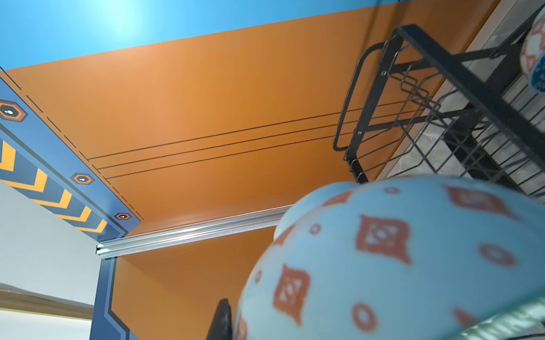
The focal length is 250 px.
I'm trying to tell which is farther from the camera, the point at [238, 189] or the held bowl at [391, 281].
Answer:
point at [238, 189]
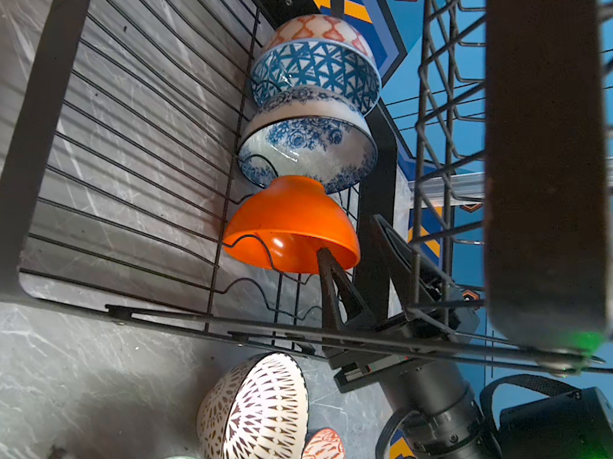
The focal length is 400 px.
I'm trying to tell which is farther from the camera, the flowered bowl at [310, 146] or the point at [164, 374].
Answer:
flowered bowl at [310, 146]
